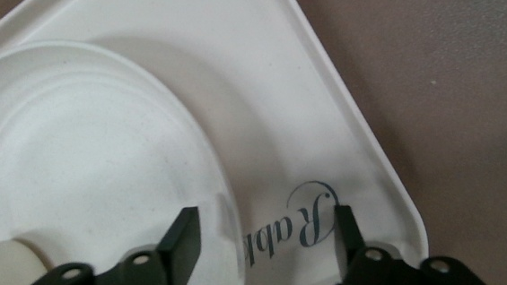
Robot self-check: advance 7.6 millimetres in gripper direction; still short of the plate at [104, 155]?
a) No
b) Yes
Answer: b
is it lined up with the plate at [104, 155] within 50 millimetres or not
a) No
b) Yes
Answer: a
